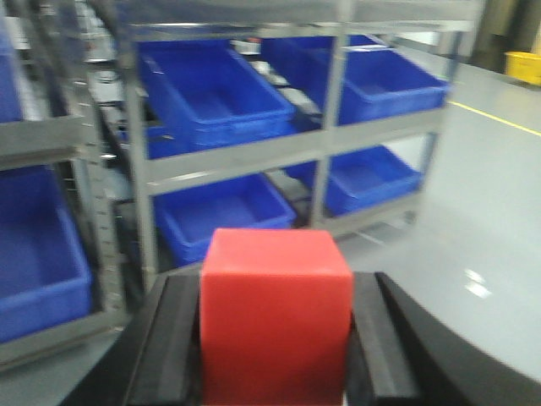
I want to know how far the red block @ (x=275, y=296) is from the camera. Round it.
Roughly 9 cm.

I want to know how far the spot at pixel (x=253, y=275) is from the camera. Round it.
Roughly 9 cm.

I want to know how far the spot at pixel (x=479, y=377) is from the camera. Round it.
Roughly 7 cm.

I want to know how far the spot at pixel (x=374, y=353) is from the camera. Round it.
Roughly 8 cm.

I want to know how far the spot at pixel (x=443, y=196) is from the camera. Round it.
Roughly 210 cm.

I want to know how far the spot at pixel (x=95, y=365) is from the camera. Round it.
Roughly 8 cm.

